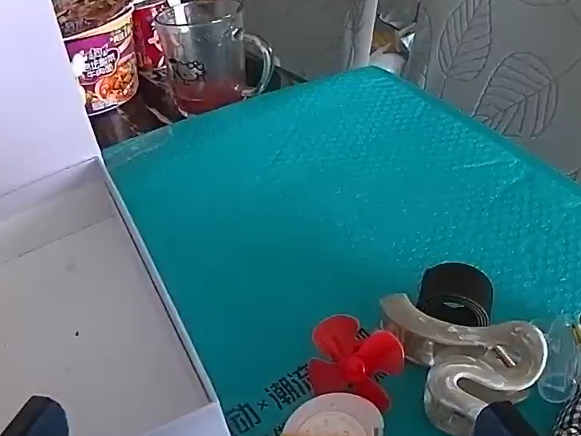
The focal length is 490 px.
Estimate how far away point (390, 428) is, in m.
0.233
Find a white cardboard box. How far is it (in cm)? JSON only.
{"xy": [2, 281], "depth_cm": 32.5}
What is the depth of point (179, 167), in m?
0.402
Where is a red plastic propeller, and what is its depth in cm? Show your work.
Pixel: (350, 368)
Edges: (320, 351), (397, 372)
Size in the image = sqrt((397 - 320)^2 + (372 - 351)^2) = 80 px
Physical size ≈ 4.0 cm
Distance from the camera = focal length * physical size / size in the image = 490 * 4.0 / 80 = 24.5 cm
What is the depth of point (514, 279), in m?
0.291
